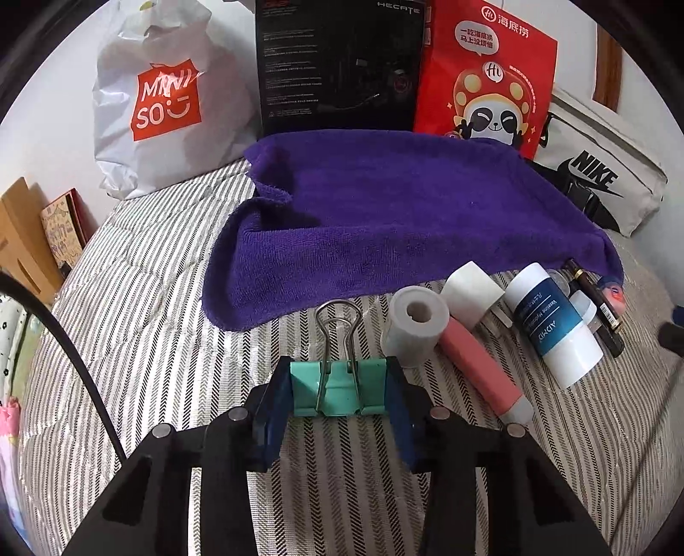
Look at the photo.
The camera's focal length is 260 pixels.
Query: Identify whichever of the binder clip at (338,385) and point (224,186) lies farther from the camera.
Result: Point (224,186).
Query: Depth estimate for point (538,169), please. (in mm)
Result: About 300 mm.
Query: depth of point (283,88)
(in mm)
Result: About 245 mm.
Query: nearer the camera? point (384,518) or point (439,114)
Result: Point (384,518).
